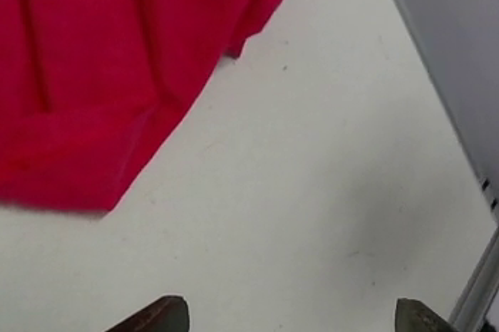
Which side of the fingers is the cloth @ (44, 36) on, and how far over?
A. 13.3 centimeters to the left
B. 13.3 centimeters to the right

A

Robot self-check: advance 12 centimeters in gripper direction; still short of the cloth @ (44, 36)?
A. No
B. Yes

B

